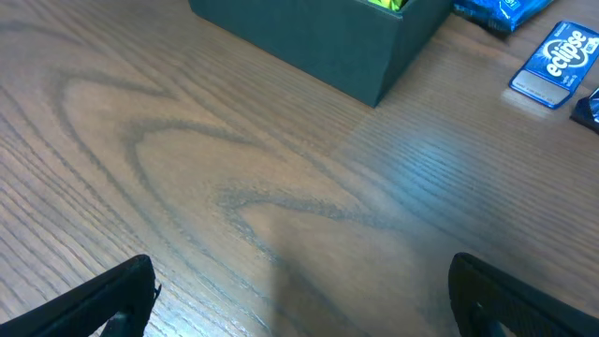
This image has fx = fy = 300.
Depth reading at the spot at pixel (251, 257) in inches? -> roughly 7.1 inches
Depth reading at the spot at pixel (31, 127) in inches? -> roughly 9.0 inches
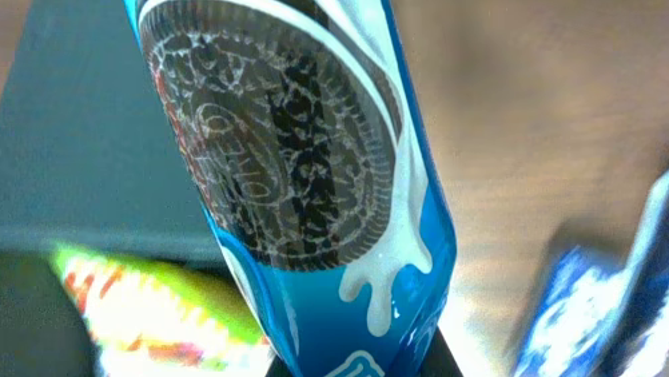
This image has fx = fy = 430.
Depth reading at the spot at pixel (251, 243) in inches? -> roughly 2.7 inches
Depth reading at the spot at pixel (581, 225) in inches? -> roughly 9.5 inches
